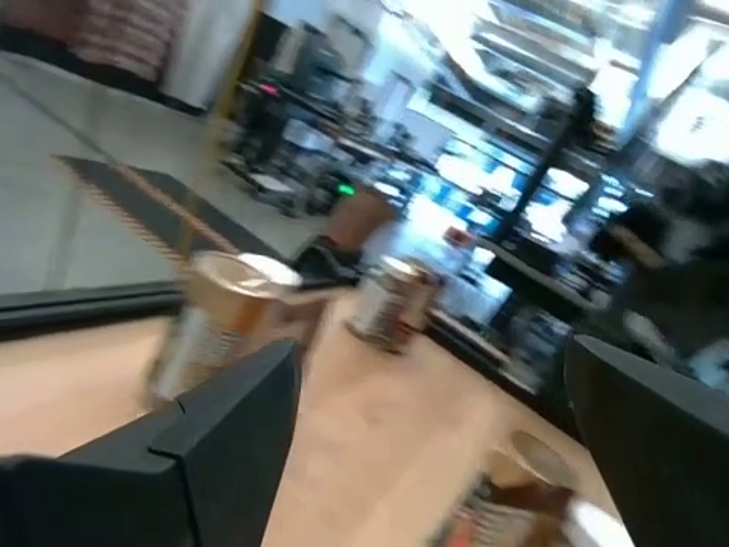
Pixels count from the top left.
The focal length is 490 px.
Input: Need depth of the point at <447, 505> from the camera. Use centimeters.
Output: 40.9 centimeters
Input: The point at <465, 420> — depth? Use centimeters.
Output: 57.5 centimeters
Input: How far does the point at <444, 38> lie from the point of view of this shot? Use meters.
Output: 4.329 meters
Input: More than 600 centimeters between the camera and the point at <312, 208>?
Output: no
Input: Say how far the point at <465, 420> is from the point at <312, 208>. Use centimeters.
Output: 438.7 centimeters
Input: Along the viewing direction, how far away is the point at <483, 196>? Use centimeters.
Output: 429.4 centimeters
